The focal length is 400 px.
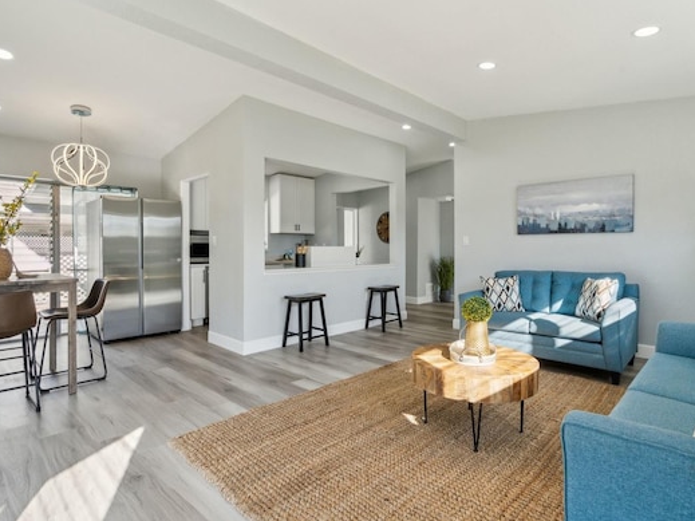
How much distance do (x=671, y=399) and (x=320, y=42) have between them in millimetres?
3162

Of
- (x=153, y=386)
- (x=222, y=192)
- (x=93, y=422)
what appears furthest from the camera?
(x=222, y=192)

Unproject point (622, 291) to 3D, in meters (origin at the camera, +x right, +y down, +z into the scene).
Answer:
(2.68, 0.30, 3.83)

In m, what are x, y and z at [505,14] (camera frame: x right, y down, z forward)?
(1.05, -1.64, 2.59)

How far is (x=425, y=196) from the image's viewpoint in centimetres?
810

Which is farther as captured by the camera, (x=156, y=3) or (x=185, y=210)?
(x=185, y=210)

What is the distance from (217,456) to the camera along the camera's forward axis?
7.45 feet

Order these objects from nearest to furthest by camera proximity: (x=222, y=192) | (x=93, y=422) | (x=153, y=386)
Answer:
(x=93, y=422) → (x=153, y=386) → (x=222, y=192)

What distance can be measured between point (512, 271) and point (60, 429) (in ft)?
14.3

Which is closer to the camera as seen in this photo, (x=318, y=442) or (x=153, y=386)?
(x=318, y=442)

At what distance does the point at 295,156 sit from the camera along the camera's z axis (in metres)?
4.76

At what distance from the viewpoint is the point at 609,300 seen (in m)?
3.63

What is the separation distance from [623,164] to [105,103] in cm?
554

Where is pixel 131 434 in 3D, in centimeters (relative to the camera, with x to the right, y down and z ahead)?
(-134, 108, 256)

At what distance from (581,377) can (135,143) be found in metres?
6.01

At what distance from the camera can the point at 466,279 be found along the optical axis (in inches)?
206

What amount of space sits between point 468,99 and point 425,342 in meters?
2.81

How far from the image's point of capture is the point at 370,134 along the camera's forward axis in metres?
5.64

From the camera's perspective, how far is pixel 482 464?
2141 millimetres

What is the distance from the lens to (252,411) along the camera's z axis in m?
2.86

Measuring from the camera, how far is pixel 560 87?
3.79m

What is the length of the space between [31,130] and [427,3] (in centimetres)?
504

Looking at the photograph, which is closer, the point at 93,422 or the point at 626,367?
the point at 93,422
